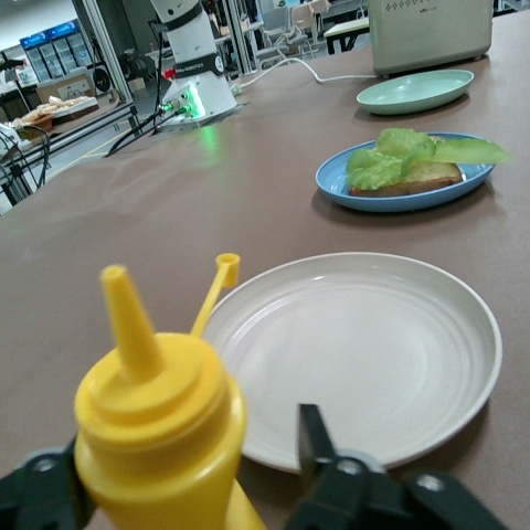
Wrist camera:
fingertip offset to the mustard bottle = 1 cm left, 3 cm up and 6 cm back
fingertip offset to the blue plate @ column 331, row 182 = 13 cm right, 12 cm up and 38 cm forward
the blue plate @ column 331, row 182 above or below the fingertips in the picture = above
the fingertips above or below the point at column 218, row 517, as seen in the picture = above
